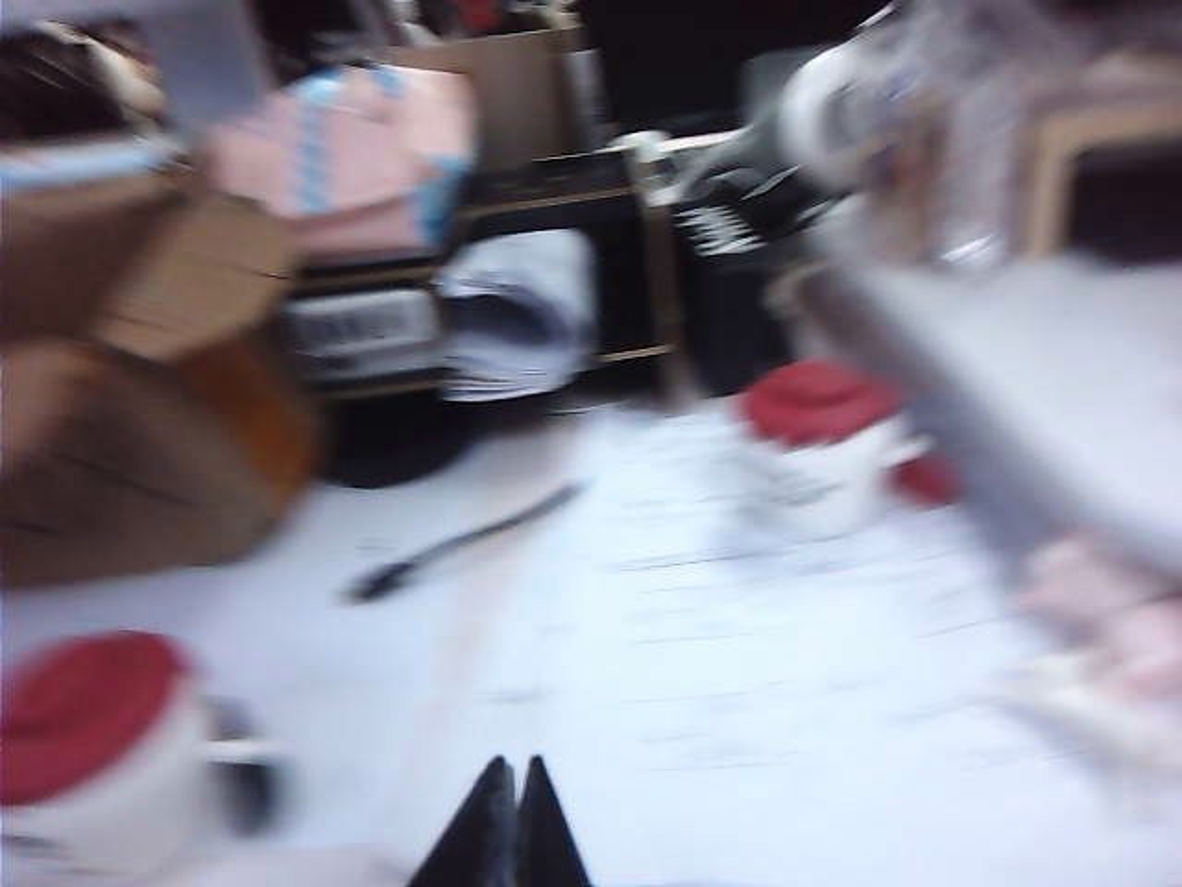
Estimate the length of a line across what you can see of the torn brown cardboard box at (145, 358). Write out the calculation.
Actual size ≈ 18.9 cm
Edges: (129, 177), (165, 566)
Apparent size = √((165 − 129)² + (566 − 177)²) = 391 px
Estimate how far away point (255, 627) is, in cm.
37.3
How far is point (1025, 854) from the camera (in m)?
0.238
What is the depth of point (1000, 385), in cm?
36.9
